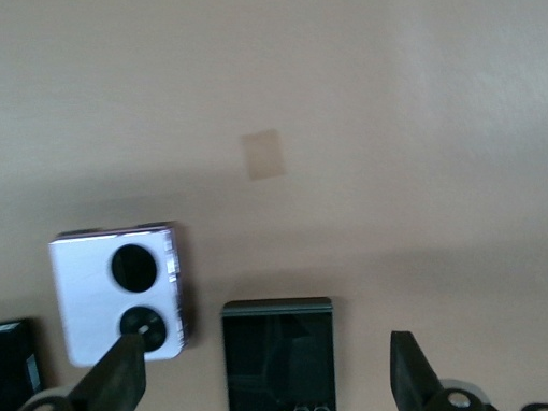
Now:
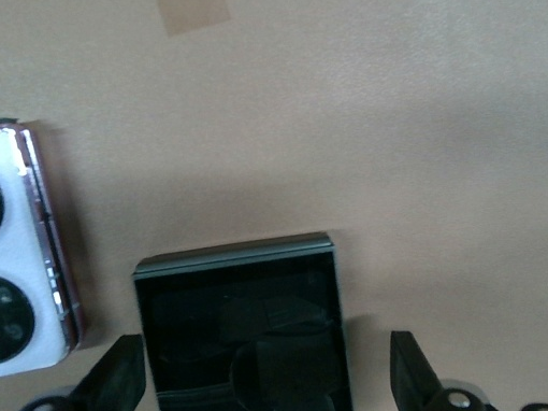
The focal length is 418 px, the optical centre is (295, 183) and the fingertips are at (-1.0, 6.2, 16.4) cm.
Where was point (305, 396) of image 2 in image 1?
[309, 391]
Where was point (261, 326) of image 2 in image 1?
[288, 348]
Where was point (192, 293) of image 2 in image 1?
[253, 326]
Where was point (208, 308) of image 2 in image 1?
[260, 335]
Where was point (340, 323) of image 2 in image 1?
[332, 351]
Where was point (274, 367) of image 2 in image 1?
[294, 373]
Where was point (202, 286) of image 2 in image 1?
[258, 323]
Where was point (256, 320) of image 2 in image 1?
[285, 345]
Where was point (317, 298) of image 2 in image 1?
[321, 336]
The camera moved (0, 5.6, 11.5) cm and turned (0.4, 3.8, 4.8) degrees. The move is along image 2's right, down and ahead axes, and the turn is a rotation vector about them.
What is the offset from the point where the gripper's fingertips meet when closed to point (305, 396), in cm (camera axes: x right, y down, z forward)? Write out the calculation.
In image 1: (309, 391)
Lens distortion: small
With the camera's turn undone = (309, 391) rotated by (-0.4, -3.8, -4.8) degrees = (299, 394)
Disparity in x = 299 − 305 = -6 px, too small to triangulate
Depth ≈ 15.4 cm
Right of the camera = (x − centre x) × depth / focal length = (305 − 295) × 15.4 / 418 = 0.4 cm
Down from the camera = (y − centre y) × depth / focal length = (396 − 183) × 15.4 / 418 = 7.8 cm
Offset = (right, down, depth) − fingertips = (0.4, 7.8, 15.4) − (-1.0, 6.2, 16.4) = (1.4, 1.6, -1.0) cm
Between the fingers? maybe
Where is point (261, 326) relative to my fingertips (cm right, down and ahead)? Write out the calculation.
In image 1: (288, 348)
Lens distortion: small
With the camera's turn undone = (288, 348) rotated by (-0.4, -3.8, -4.8) degrees = (274, 353)
Disparity in y = 353 − 326 = 27 px
Pixels from centre = 353 − 183 = 170 px
Depth = (focal length × move down − pixels from centre × move ahead) / disparity = (418 × 5.6 − 170 × 11.5) / 27 = (2340.8 − 1955) / 27 = 385.8 / 27 = 14.3 cm
Right of the camera = (x − centre x) × depth / focal length = (261 − 295) × 14.3 / 418 = -1.2 cm
Down from the camera = (y − centre y) × depth / focal length = (326 − 183) × 14.3 / 418 = 4.9 cm
Offset = (right, down, depth) − fingertips = (-1.2, 4.9, 14.3) − (-1.0, 6.2, 16.4) = (-0.2, -1.3, -2.1) cm
Between the fingers? maybe
